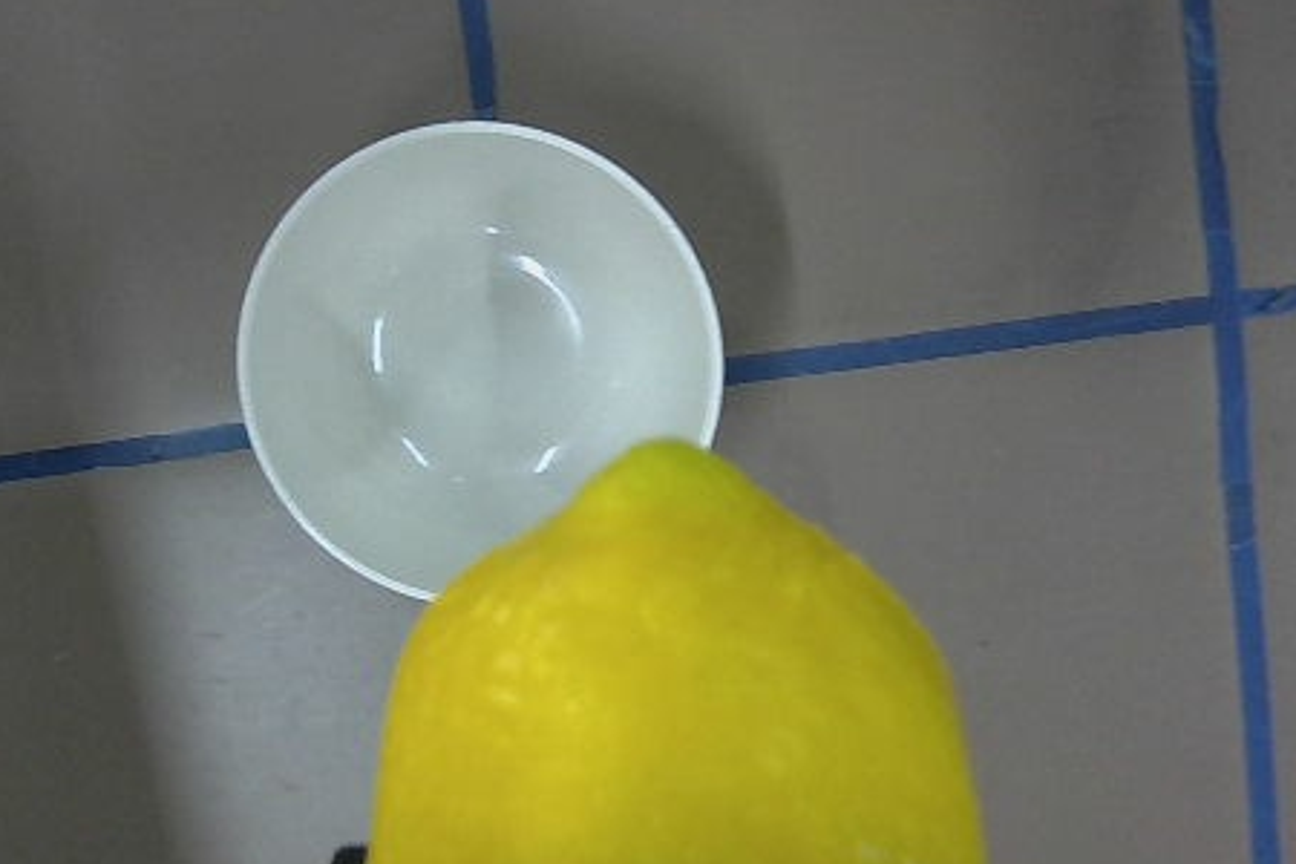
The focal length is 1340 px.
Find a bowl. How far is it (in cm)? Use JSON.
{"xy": [476, 312], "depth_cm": 47.7}
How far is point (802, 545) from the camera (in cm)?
14.0
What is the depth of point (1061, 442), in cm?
47.1
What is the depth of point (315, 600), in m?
0.499
